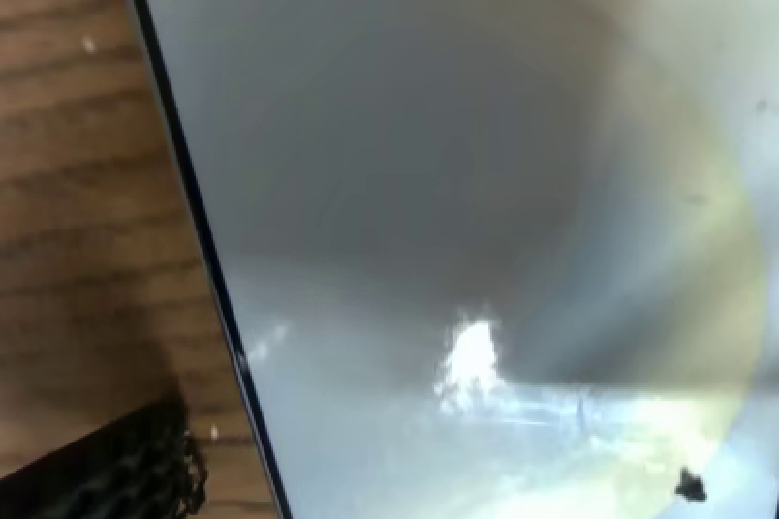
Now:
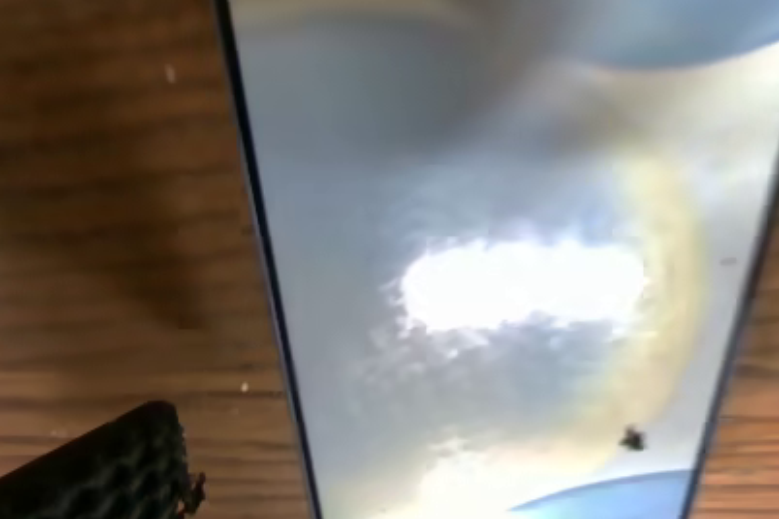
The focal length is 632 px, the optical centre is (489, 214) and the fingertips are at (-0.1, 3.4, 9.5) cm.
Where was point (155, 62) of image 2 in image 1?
[71, 30]
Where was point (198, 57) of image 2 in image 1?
[117, 16]
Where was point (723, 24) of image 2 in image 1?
out of view
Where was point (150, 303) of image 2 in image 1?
[91, 331]
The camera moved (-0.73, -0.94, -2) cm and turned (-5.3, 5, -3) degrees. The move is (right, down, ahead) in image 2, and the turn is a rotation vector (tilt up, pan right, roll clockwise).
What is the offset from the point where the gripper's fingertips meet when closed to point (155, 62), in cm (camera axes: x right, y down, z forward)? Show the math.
Match in image 1: (71, 30)
Lens distortion: small
Without the rotation = (71, 30) rotated by (5.3, -5, 3) degrees = (-17, -76)
Shift in x = -17 - 155 = -172 px
Pixels from centre = -17 - 489 = -506 px
Depth = (focal length · move right - pixels from centre · move ahead) / shift = (632 · (-0.73) - (-506) · (-2)) / (-172) = (-461.36 - 1012) / (-172) = -1473.36 / (-172) = 8.6 cm
Right of the camera = (x - centre x) · depth / focal length = (155 - 489) · 8.6 / 632 = -4.5 cm
Down from the camera = (y - centre y) · depth / focal length = (62 - 214) · 8.6 / 632 = -2.1 cm
From the fingertips = (right, down, depth) - fingertips = (-4.5, -2.1, 8.6) - (-0.1, 3.4, 9.5) = (-4.4, -5.5, -0.9) cm
Between the fingers? no
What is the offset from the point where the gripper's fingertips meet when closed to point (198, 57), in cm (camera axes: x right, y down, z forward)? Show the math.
Match in image 1: (117, 16)
Lens distortion: small
Without the rotation = (117, 16) rotated by (5.3, -5, 3) degrees = (36, -87)
Shift in x = 36 - 198 = -162 px
Pixels from centre = 36 - 489 = -453 px
Depth = (focal length · move right - pixels from centre · move ahead) / shift = (632 · (-0.73) - (-453) · (-2)) / (-162) = (-461.36 - 906) / (-162) = -1367.36 / (-162) = 8.4 cm
Right of the camera = (x - centre x) · depth / focal length = (198 - 489) · 8.4 / 632 = -3.9 cm
Down from the camera = (y - centre y) · depth / focal length = (57 - 214) · 8.4 / 632 = -2.1 cm
From the fingertips = (right, down, depth) - fingertips = (-3.9, -2.1, 8.4) - (-0.1, 3.4, 9.5) = (-3.8, -5.5, -1.1) cm
Between the fingers? no
